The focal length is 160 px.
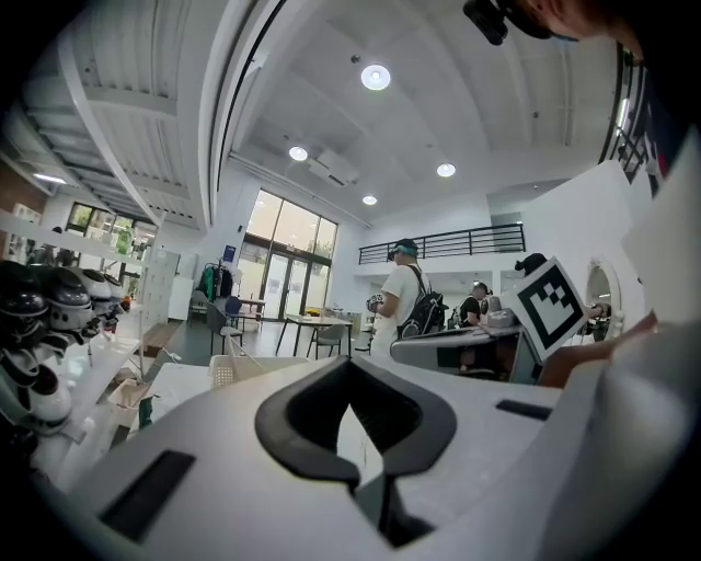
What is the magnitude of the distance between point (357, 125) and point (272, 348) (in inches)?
242.23

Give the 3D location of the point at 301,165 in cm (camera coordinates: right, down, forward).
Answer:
(-171.1, -401.0, 510.0)

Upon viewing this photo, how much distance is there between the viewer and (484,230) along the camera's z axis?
428.2 centimetres

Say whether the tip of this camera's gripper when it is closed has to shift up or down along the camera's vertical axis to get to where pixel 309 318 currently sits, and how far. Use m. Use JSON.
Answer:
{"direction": "down", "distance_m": 0.704}

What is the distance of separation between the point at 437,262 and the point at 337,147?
501.3 centimetres

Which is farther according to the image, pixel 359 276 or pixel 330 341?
pixel 359 276

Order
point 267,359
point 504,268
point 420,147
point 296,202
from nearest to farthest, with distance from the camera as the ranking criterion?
point 267,359
point 504,268
point 420,147
point 296,202

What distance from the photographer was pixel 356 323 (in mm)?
6339

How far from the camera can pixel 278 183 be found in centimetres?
508.8

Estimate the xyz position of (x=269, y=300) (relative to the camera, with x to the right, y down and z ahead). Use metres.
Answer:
(-2.739, 0.760, 5.326)

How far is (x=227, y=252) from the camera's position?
415.1 centimetres

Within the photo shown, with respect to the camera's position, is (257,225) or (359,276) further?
(359,276)

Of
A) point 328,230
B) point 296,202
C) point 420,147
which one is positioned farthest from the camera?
point 328,230

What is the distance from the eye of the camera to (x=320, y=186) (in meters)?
5.93

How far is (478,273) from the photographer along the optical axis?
176.96 inches

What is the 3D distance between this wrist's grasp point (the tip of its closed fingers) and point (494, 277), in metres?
5.55

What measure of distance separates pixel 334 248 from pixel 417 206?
3.85 m

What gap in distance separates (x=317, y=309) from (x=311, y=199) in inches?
171.00

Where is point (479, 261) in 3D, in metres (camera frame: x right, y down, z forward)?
(3.885, -0.522, 4.230)

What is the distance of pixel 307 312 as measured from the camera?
6.07m

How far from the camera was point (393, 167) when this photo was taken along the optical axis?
504.7 cm

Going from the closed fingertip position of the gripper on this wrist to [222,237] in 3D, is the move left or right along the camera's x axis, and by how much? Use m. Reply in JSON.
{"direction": "left", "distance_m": 3.678}

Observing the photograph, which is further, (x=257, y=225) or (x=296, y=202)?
(x=296, y=202)

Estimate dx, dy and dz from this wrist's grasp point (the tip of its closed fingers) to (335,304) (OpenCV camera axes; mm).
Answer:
(-581, 971, 6470)

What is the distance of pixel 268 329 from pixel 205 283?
2.18m

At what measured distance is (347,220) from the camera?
720.9 cm

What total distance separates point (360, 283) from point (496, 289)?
5.18 meters
